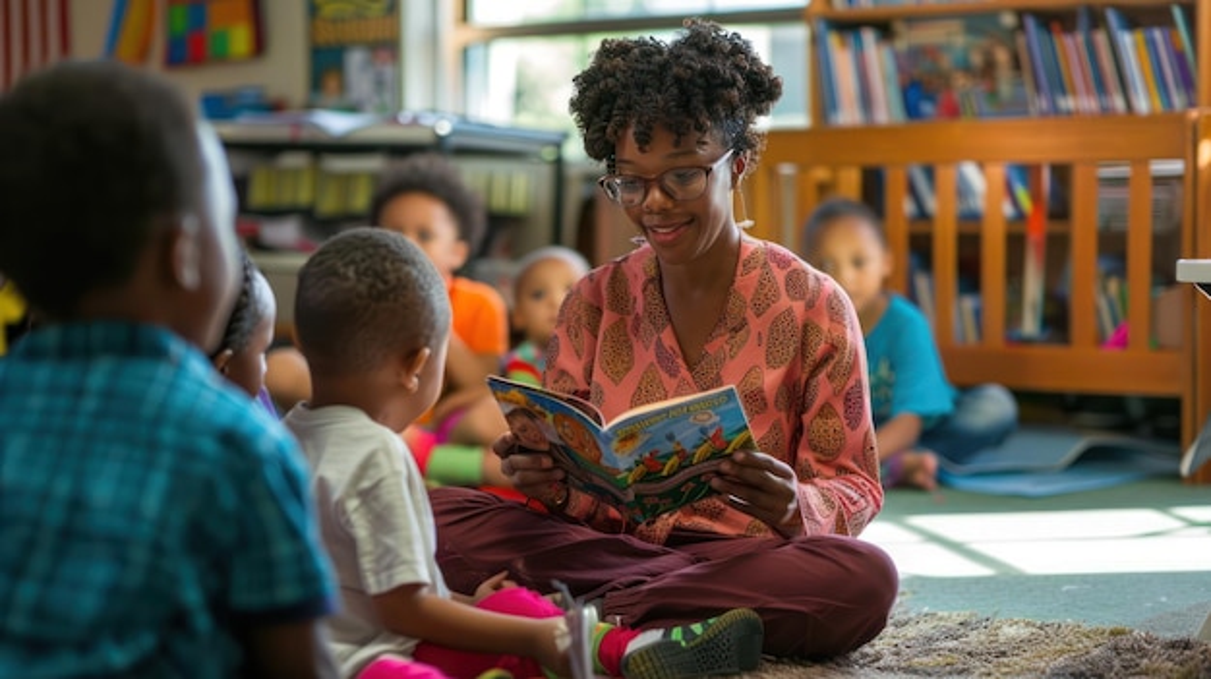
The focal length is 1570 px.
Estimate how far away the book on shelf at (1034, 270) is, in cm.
387.7
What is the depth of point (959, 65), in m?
4.01
